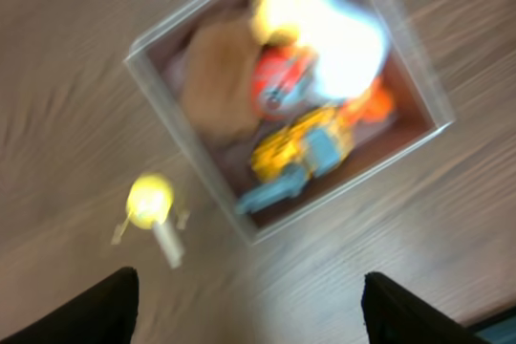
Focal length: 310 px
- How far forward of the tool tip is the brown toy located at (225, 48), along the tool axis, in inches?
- 8.0 inches
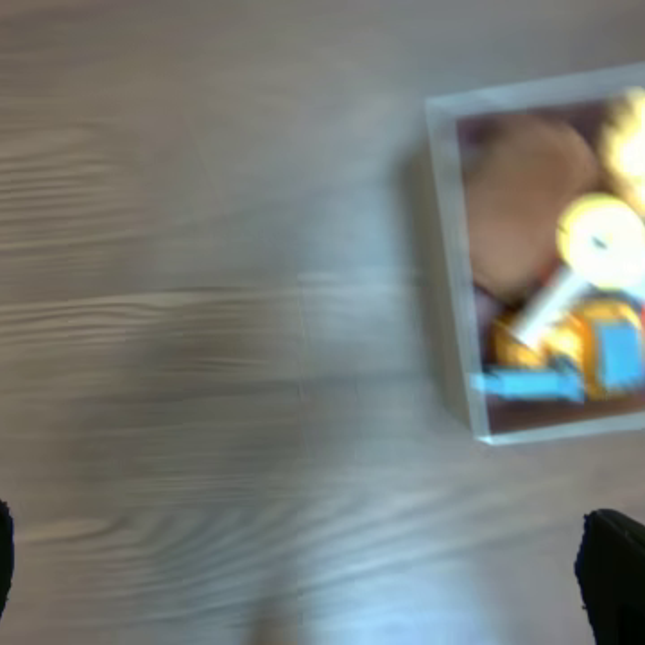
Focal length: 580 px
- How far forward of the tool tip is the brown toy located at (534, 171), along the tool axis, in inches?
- 10.7 inches
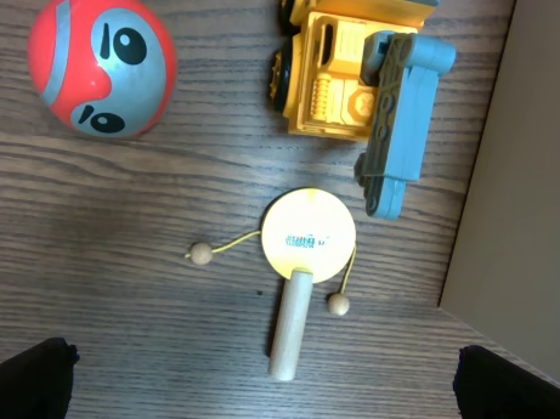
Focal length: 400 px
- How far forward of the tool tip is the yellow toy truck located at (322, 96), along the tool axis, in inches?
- 3.5 inches
